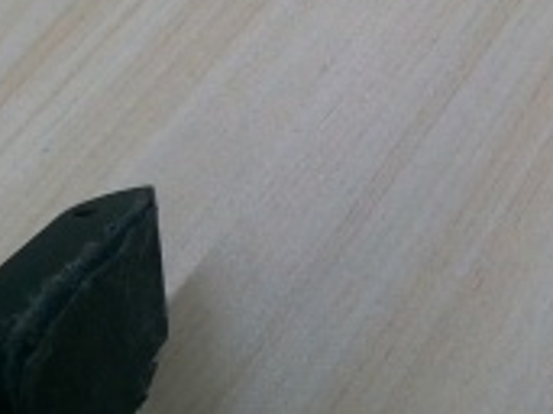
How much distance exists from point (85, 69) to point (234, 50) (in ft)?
0.09

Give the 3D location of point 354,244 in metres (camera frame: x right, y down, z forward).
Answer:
(0.013, 0.006, 0.112)

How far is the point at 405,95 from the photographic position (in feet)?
0.40

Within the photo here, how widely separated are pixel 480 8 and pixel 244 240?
6.3cm

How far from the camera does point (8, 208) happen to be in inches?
4.80

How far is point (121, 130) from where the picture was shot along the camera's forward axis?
0.13 m

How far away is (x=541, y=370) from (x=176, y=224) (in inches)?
2.41

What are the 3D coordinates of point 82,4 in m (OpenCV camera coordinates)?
(-0.036, -0.039, 0.140)

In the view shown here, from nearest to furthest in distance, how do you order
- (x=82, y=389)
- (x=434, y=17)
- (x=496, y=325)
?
(x=82, y=389)
(x=496, y=325)
(x=434, y=17)

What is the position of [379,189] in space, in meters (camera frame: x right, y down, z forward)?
(0.017, -0.003, 0.115)

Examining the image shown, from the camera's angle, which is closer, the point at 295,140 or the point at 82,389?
the point at 82,389

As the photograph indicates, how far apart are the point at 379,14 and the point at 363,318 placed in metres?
0.06

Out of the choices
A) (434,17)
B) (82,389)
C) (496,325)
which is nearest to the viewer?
(82,389)

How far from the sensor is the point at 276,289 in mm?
110

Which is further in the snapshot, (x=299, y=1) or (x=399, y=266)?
(x=299, y=1)

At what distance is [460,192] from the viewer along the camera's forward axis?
4.47 inches

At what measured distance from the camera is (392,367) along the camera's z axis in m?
0.10

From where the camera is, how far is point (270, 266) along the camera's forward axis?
0.11 m

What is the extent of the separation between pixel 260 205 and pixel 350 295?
0.02 metres

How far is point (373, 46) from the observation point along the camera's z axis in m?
0.13

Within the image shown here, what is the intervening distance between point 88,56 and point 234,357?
6.3cm

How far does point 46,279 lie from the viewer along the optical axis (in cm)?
6.9

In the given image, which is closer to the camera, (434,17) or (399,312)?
(399,312)
